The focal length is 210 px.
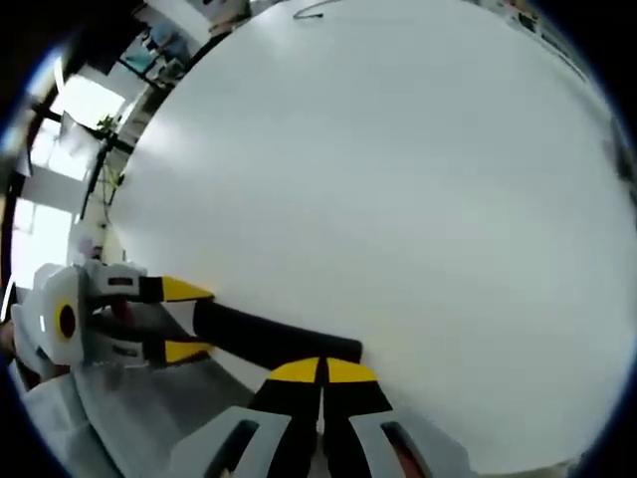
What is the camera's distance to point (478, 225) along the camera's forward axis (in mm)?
115

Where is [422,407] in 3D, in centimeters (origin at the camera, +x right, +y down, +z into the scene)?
(7.3, 10.7, 10.8)

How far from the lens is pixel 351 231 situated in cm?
14.4

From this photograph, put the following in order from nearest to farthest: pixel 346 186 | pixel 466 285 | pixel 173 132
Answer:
pixel 466 285 → pixel 346 186 → pixel 173 132

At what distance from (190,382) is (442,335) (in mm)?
230

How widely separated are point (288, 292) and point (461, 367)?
5.44 inches

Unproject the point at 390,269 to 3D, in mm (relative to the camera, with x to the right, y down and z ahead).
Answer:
(46, 8, 132)

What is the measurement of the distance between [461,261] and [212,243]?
0.209m

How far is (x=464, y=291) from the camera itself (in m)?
0.113

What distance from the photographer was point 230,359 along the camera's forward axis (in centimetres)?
16.1

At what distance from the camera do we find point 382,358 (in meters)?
0.125

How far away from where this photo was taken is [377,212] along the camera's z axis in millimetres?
140

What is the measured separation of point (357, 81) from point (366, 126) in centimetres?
7.6

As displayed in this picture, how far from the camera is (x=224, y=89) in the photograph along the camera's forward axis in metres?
0.247

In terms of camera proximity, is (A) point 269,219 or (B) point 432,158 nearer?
(B) point 432,158

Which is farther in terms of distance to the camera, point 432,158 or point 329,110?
point 329,110

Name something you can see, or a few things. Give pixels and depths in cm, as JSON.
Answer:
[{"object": "white table", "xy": [398, 198], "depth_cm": 13.6}]

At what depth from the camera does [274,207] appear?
167mm
